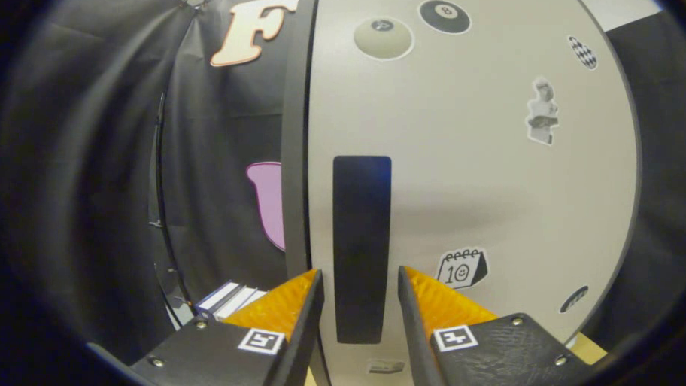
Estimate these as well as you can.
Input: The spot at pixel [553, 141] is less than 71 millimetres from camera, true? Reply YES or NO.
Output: NO.
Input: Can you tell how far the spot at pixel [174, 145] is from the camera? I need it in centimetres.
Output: ~64.3 centimetres.
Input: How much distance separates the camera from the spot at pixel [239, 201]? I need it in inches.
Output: ~26.0 inches.
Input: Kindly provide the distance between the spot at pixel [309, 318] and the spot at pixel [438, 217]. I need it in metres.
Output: ~0.105 metres.
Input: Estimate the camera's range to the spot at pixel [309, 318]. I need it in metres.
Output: ~0.099 metres.
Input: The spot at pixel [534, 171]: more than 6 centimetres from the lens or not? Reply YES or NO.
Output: YES.
